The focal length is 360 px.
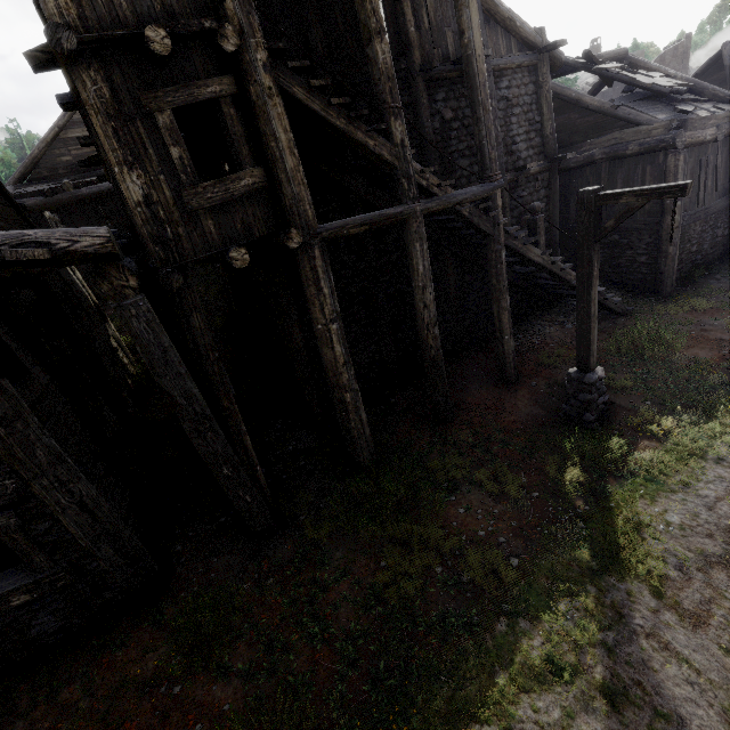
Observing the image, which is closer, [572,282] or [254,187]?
[254,187]

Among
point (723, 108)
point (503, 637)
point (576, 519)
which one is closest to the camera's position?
point (503, 637)

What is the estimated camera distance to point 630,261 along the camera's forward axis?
1353 cm

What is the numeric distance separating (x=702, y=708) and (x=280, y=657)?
185 inches

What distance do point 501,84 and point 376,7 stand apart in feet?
19.8

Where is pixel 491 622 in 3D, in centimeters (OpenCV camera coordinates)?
(168, 343, 486)

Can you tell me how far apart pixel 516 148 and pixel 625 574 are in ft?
36.5

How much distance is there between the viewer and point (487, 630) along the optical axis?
4773 millimetres

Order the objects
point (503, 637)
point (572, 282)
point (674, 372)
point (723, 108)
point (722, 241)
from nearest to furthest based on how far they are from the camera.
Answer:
point (503, 637)
point (674, 372)
point (572, 282)
point (723, 108)
point (722, 241)

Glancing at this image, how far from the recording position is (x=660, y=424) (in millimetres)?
7582

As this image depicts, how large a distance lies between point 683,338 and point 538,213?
5659mm

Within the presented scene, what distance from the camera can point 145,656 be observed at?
5.24m

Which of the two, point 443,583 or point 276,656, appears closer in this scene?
point 276,656

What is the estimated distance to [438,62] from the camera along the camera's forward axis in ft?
30.3

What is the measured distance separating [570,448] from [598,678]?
3973mm

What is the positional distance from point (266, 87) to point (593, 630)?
8.58 m

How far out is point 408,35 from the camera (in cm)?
857

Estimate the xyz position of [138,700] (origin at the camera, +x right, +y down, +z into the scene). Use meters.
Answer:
(-2.89, 4.28, 4.65)

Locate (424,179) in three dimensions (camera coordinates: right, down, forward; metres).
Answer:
(1.19, -3.70, 7.28)

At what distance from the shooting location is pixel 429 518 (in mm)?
6180

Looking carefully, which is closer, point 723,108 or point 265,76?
point 265,76

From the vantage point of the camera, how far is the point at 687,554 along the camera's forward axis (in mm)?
5031

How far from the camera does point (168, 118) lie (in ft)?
16.8
